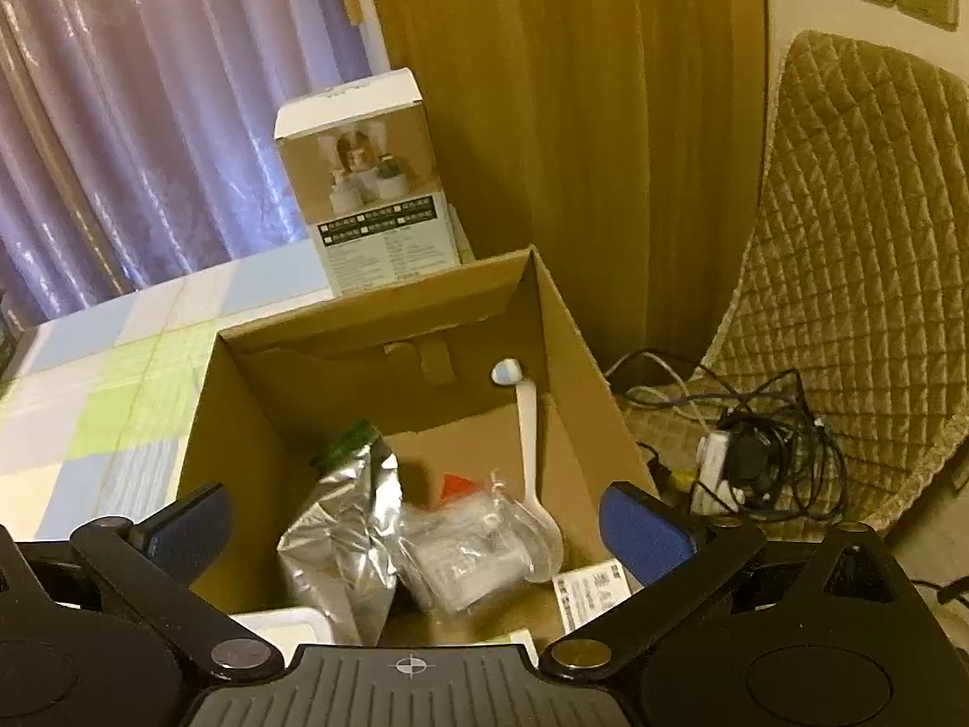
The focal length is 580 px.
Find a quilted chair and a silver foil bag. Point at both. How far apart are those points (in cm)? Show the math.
Quilted chair: at (878, 276), depth ≈ 45.3 cm
Silver foil bag: at (340, 540), depth ≈ 32.9 cm
Difference in the image plane ≈ 55.6 cm
Depth difference = 45.3 - 32.9 = 12.4 cm
Distance = sqrt(difference in the image plane^2 + depth difference^2) = sqrt(55.6^2 + 12.4^2) = 57.0 cm
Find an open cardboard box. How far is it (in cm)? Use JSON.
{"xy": [574, 345], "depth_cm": 29.9}
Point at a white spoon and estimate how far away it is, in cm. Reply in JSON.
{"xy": [527, 429], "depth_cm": 40.4}
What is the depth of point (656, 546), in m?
0.10
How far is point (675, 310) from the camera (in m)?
0.86
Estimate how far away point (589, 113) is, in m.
0.64
